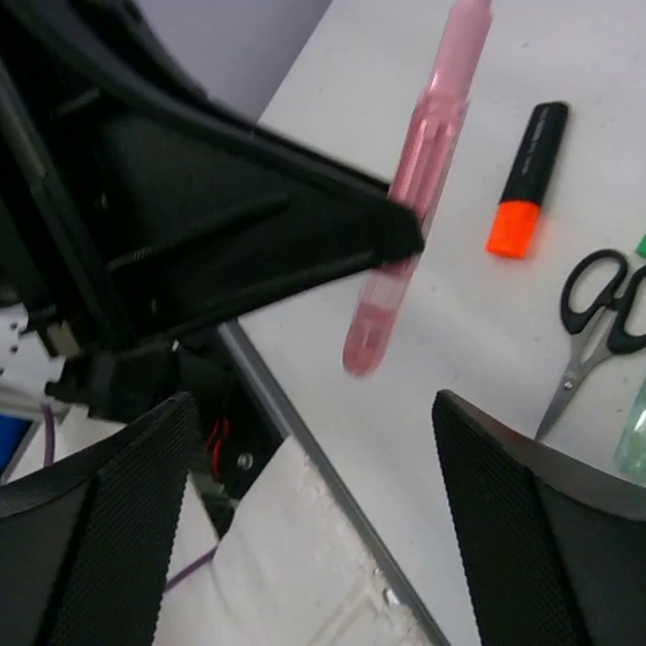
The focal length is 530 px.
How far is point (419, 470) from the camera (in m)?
0.341
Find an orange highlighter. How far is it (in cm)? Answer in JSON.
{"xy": [528, 182], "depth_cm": 32.9}
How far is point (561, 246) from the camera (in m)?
0.317
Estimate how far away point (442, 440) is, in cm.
14.5
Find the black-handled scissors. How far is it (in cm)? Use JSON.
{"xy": [618, 342], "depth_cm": 27.6}
